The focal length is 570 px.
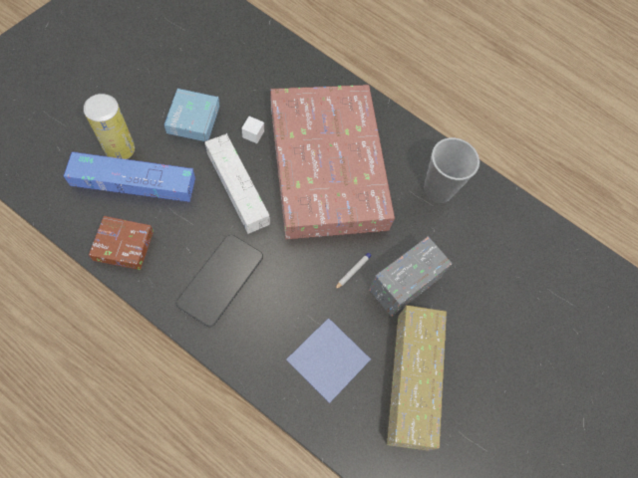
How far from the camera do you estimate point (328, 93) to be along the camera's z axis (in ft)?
3.589

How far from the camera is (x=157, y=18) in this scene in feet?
3.944

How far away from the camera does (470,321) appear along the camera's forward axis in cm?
99.0

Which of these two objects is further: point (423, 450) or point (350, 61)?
point (350, 61)

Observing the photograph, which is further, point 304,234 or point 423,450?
point 304,234

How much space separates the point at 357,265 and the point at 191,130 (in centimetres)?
39.5

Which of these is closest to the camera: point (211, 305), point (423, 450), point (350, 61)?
point (423, 450)

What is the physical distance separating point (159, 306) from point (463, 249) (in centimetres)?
54.4

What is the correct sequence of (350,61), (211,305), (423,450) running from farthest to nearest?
(350,61) > (211,305) > (423,450)

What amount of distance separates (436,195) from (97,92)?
676 mm

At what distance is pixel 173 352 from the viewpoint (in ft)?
5.788

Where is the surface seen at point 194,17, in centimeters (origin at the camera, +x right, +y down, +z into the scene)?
(-25.9, -46.4, 121.1)

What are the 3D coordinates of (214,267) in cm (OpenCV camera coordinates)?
(-17.7, 4.9, 98.8)

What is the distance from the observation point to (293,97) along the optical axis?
42.69 inches

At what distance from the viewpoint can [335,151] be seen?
41.07 inches

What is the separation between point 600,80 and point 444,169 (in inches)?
64.79

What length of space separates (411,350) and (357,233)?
249 millimetres

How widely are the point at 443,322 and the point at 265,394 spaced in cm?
30.8

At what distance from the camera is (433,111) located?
219.3 centimetres

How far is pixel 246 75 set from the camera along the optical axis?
1163 mm

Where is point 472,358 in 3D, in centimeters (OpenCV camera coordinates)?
(26.2, 20.4, 96.4)

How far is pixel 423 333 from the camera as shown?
35.64 inches
